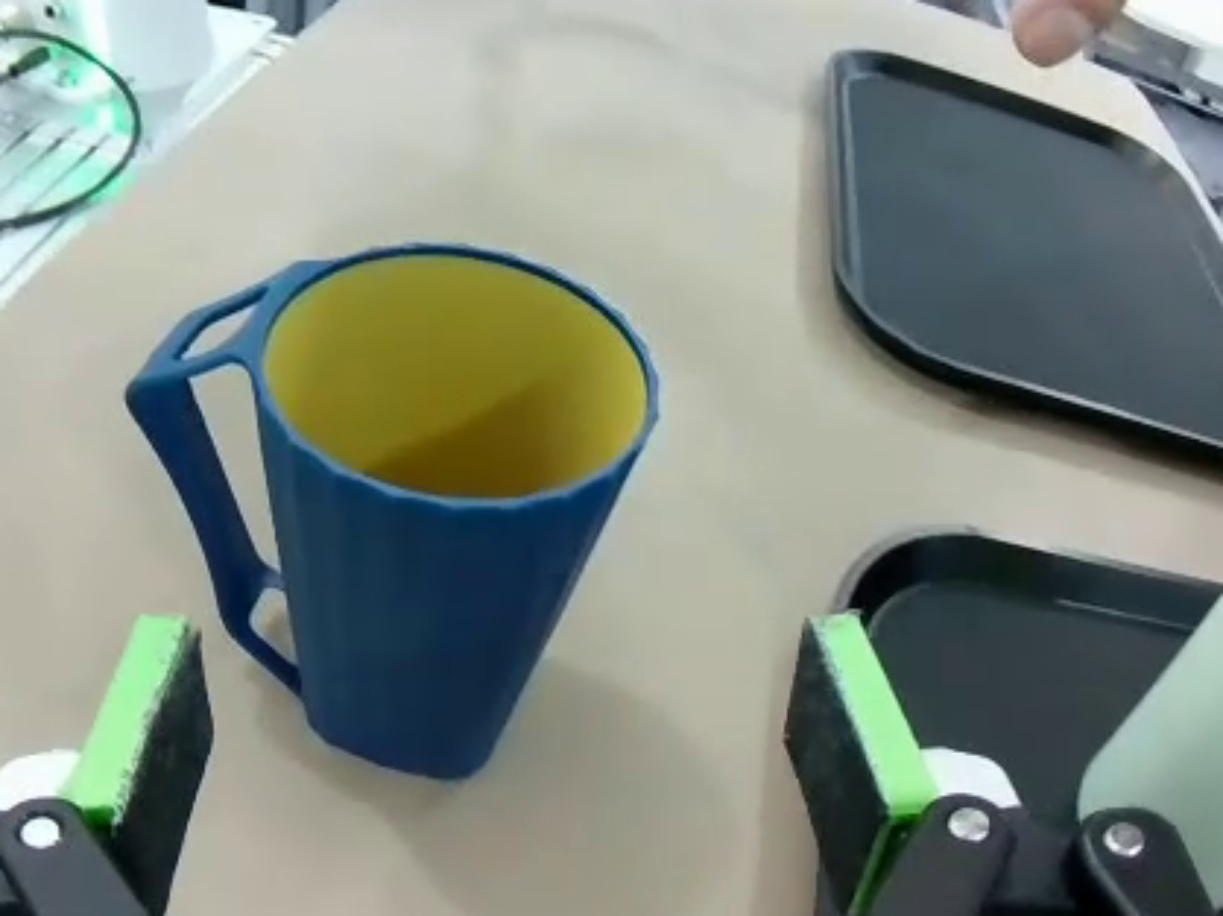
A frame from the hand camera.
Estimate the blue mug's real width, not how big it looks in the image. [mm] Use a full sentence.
The physical width of the blue mug comes out to 99 mm.
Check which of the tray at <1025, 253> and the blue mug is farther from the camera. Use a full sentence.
Given the tray at <1025, 253> and the blue mug, the farther one from the lens is the tray.
